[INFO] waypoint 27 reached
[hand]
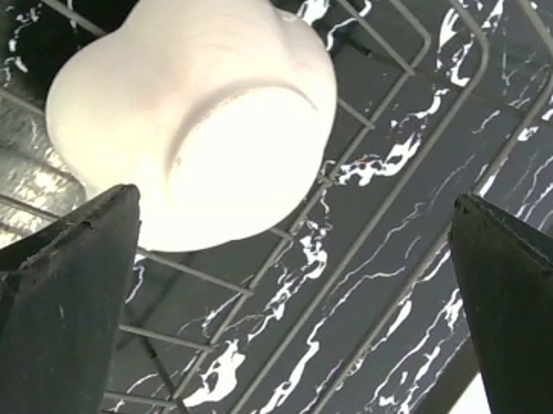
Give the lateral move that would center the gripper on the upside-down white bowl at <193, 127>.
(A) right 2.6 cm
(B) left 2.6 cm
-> B
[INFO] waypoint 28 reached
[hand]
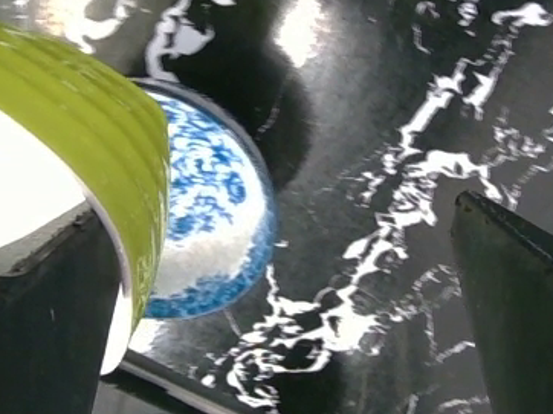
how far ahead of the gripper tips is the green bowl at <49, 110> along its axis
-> 0.7 cm
